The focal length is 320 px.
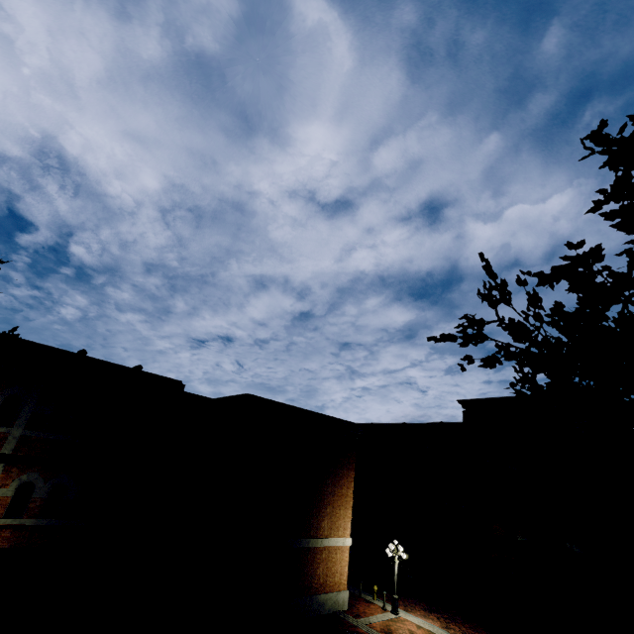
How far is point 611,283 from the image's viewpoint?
227 centimetres

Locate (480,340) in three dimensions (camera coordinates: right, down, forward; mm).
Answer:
(2194, 312, 4242)

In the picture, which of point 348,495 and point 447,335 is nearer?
point 447,335

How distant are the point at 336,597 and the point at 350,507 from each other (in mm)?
4599

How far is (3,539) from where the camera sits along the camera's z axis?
35.4ft

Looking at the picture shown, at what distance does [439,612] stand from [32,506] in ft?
77.7

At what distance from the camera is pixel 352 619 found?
17.4m

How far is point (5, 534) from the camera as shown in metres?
10.8

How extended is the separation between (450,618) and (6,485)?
80.9 feet

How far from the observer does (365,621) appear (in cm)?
1736

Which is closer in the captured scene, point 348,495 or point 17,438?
point 17,438

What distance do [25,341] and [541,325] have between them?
120 ft

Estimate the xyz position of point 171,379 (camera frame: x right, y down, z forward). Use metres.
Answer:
(-15.75, 6.83, 34.41)

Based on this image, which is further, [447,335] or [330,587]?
[330,587]

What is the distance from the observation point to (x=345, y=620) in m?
17.2

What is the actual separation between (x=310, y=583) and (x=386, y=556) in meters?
19.6

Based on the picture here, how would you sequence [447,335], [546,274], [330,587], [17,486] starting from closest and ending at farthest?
[546,274] < [447,335] < [17,486] < [330,587]

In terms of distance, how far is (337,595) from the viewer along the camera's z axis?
18.4m

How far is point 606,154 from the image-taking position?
2.33 meters

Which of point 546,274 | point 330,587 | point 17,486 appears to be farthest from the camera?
point 330,587

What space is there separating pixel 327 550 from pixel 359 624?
358 centimetres

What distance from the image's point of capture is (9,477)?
1123 cm

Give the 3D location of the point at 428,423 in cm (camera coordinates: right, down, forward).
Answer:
(1313, 1255, 3734)
